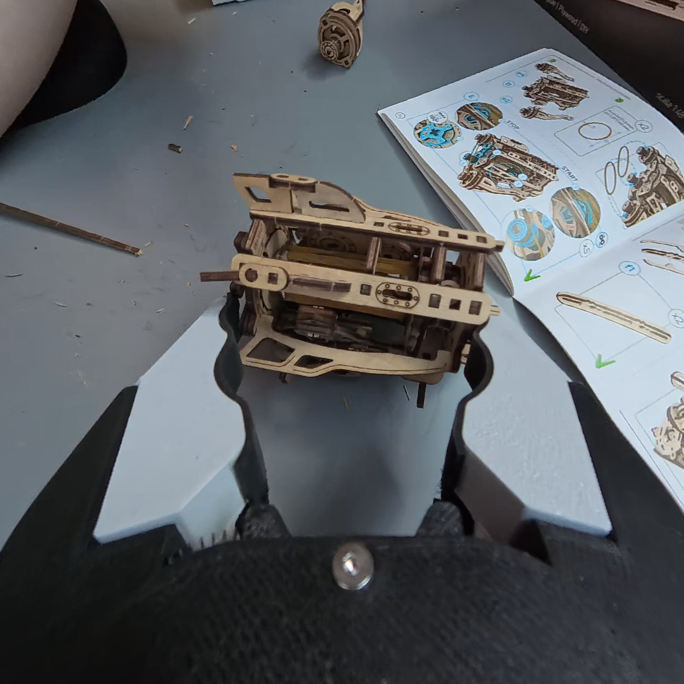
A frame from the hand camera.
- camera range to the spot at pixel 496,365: 9 cm.
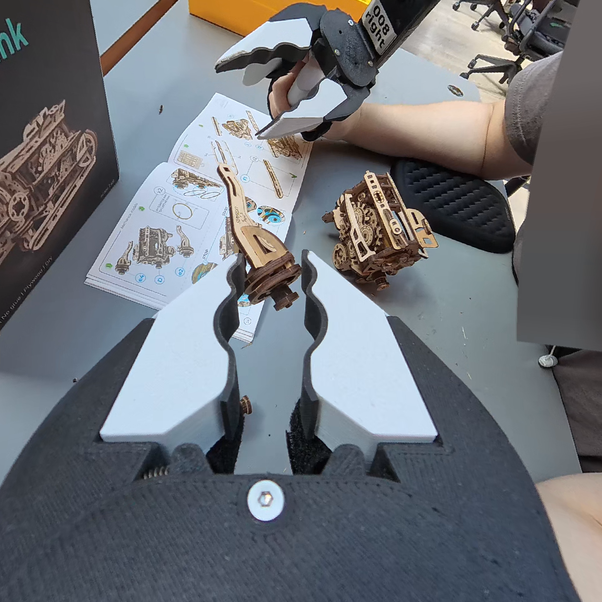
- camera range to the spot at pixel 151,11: 41 cm.
